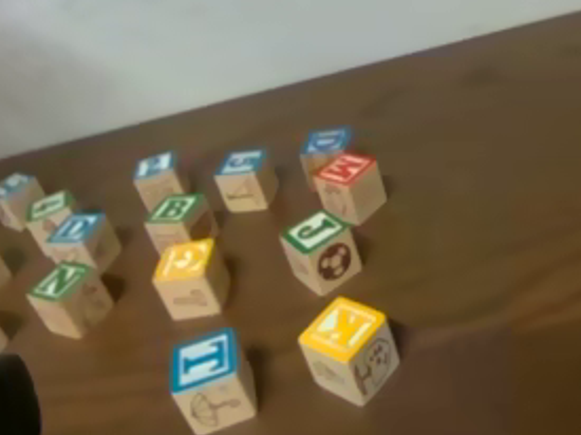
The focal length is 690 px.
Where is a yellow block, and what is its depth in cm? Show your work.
Pixel: (345, 326)
Endpoints: (321, 351), (366, 306)
Apparent size = sqrt((366 - 321)^2 + (351 - 306)^2) = 64 px
Physical size ≈ 2.8 cm
Depth = focal length * physical size / apparent size = 690 * 2.8 / 64 = 30.2 cm
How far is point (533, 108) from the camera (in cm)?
48.7
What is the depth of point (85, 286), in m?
0.388
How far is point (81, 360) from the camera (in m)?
0.374
